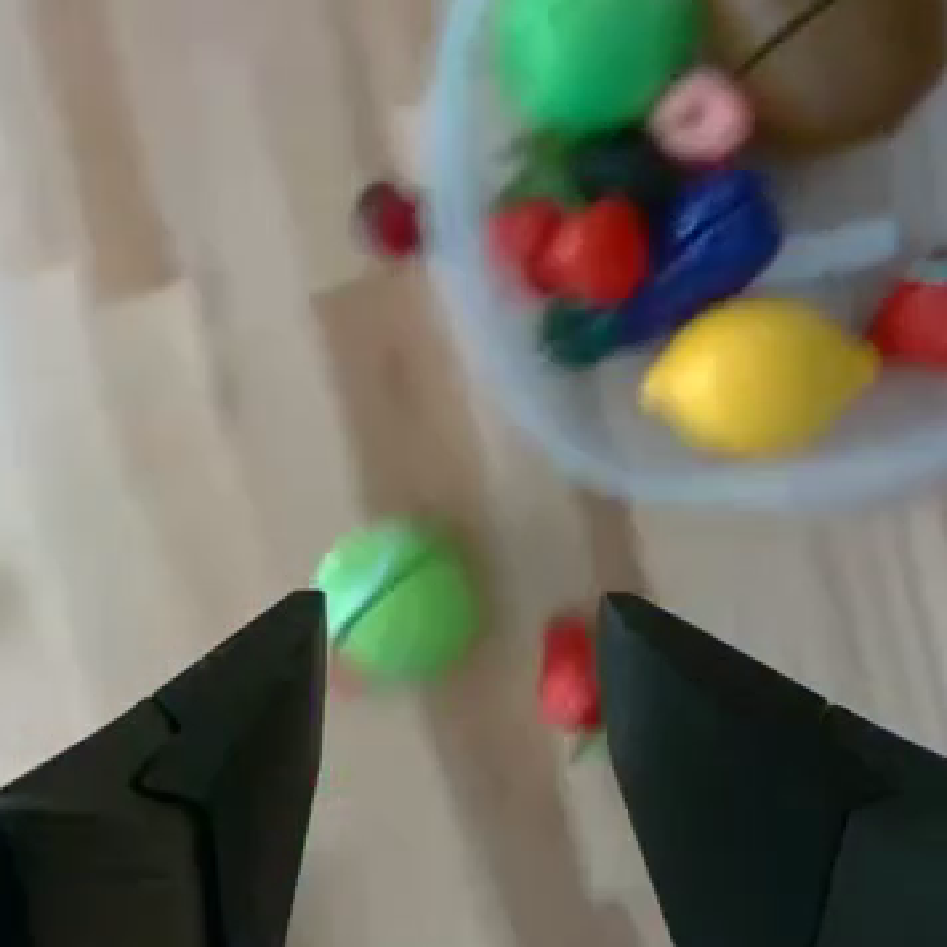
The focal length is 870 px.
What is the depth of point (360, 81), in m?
0.279
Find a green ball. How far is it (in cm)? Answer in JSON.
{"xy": [395, 597], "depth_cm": 26.1}
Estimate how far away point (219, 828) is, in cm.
6.0
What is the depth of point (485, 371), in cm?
28.3
